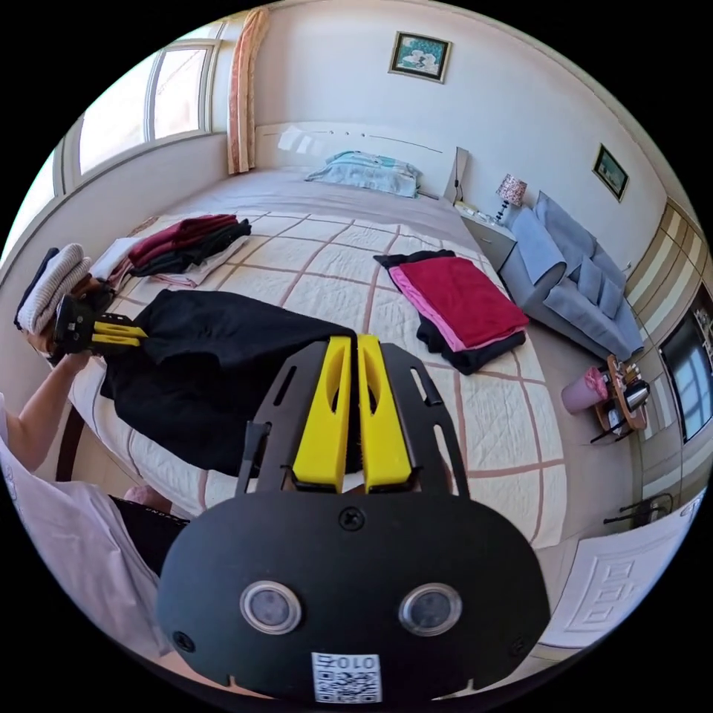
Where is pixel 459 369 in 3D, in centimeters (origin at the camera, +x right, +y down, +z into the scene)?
(21.3, 1.5, 39.9)

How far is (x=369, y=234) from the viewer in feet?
2.372

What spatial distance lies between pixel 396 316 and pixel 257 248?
20.15 inches

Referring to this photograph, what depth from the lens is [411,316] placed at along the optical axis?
18.95 inches

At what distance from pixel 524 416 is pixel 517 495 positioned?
173mm

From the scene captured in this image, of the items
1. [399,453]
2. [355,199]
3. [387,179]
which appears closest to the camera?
[399,453]

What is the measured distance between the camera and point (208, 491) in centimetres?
23.1

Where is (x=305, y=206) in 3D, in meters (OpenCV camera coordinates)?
(-0.257, -0.784, 0.859)

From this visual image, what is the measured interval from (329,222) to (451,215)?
3.235 feet

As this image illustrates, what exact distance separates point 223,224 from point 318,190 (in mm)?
958

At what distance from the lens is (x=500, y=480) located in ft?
0.902

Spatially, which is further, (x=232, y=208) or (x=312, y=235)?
(x=232, y=208)

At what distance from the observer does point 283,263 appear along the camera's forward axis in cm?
54.3

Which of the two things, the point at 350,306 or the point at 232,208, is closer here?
the point at 350,306

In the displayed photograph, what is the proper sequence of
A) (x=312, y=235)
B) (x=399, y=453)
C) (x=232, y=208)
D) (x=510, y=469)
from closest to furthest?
(x=399, y=453) < (x=510, y=469) < (x=312, y=235) < (x=232, y=208)

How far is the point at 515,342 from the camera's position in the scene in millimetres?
437

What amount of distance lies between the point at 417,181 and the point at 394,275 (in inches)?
70.73

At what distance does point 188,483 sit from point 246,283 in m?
0.471

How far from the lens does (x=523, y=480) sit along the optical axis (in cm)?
27.2

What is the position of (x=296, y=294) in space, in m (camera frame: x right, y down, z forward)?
(-0.144, -0.164, 0.475)

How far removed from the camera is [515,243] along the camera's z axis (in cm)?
146.1

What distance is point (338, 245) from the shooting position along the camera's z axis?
63.8cm

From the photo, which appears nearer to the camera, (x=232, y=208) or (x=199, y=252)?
(x=199, y=252)
